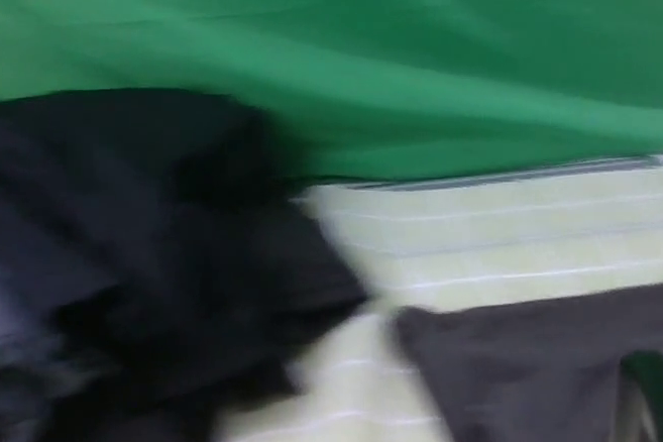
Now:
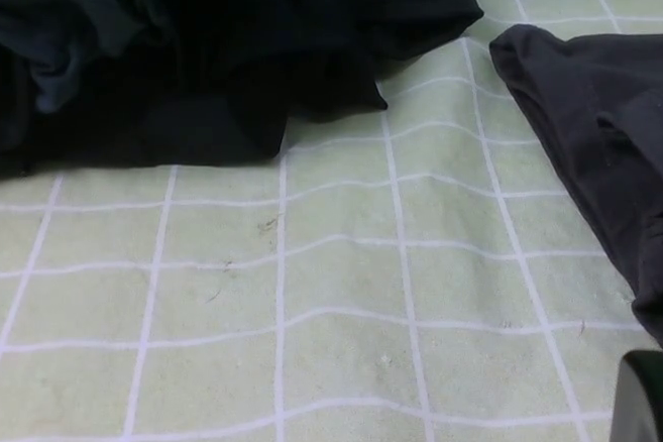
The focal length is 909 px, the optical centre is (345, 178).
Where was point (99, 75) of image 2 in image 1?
[55, 410]
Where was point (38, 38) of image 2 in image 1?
[5, 397]
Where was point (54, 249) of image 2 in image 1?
out of view
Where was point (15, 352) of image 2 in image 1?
out of view
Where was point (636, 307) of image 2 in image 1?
out of view
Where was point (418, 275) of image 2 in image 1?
out of view
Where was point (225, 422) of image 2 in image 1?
out of view
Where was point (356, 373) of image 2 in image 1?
out of view
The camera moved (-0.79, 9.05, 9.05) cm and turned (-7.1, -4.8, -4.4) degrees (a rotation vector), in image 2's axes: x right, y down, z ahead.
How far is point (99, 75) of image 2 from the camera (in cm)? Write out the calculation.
In image 1: (55, 410)
Lens distortion: small
Corrected for the turn = (55, 410) rotated by (7.1, 4.8, 4.4) degrees = (130, 270)
Disparity in y = 270 - 75 = 195 px
Pixels from centre = 270 - 178 = 92 px
Depth = (focal length · move down - pixels from centre · move ahead) / disparity = (909 · 9.05 - 92 · 9.05) / 195 = (8226.45 - 832.6) / 195 = 7393.85 / 195 = 37.9 cm
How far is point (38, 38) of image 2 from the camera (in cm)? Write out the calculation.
In image 1: (5, 397)
Lens distortion: small
Corrected for the turn = (5, 397) rotated by (7.1, 4.8, 4.4) degrees = (84, 254)
Disparity in y = 254 - 38 = 216 px
Pixels from centre = 254 - 178 = 76 px
Depth = (focal length · move down - pixels from centre · move ahead) / disparity = (909 · 9.05 - 76 · 9.05) / 216 = (8226.45 - 687.8) / 216 = 7538.65 / 216 = 34.9 cm
